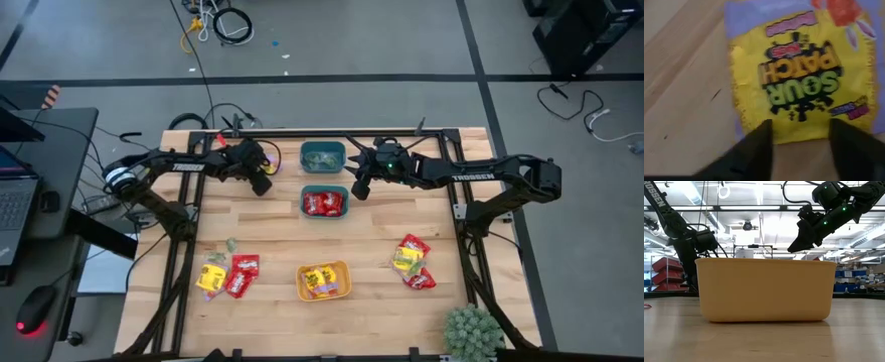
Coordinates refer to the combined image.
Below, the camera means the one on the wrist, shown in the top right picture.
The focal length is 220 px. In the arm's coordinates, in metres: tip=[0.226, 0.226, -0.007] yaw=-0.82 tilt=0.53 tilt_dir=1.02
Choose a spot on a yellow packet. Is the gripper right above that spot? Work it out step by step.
Yellow packet: pixel (797, 130)
Where the gripper would land: (799, 129)
Gap right in the picture ~ -0.001 m
Gap up in the picture ~ 0.001 m
Picture right, in the arm's axes = (cos(yaw), sin(yaw)) = (cos(-0.82), sin(-0.82)) = (0.682, -0.731)
Picture up, in the arm's axes = (-sin(yaw), cos(yaw)) = (0.731, 0.682)
Move = gap right * picture right + gap up * picture up = -0.001 * (0.682, -0.731) + 0.001 * (0.731, 0.682) = (0.000, 0.001) m
Target = tip + move = (0.226, 0.226) + (0.000, 0.001) = (0.226, 0.227) m
Length of the move = sqrt(0.000**2 + 0.001**2) = 0.001 m
Lined up (within 0.02 m)? 0.001 < 0.02, so yes
